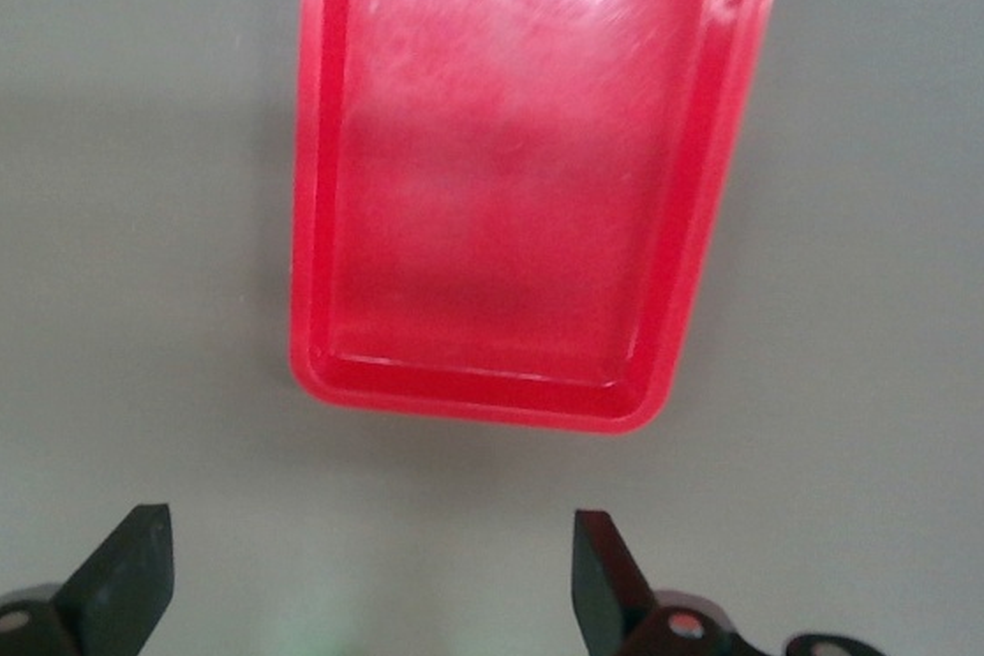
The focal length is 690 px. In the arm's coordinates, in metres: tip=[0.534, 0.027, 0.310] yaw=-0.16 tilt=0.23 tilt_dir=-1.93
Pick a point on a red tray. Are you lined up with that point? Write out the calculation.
Red tray: at (528, 69)
Spot straight below the gripper: (424, 209)
Offset right in the picture ≈ 0.065 m
Offset up in the picture ≈ 0.092 m
Picture right, in the arm's axes = (cos(yaw), sin(yaw)) = (cos(-0.16), sin(-0.16)) = (0.987, -0.159)
Picture up, in the arm's axes = (-sin(yaw), cos(yaw)) = (0.159, 0.987)
Move = offset right × picture right + offset up × picture up = 0.065 × (0.987, -0.159) + 0.092 × (0.159, 0.987) = (0.079, 0.080) m
New position = tip + move = (0.534, 0.027) + (0.079, 0.080) = (0.613, 0.107) m
Length of the move = √(0.079² + 0.080²) = 0.112 m
Lined up (within 0.02 m)? 0.112 ≥ 0.02, so no
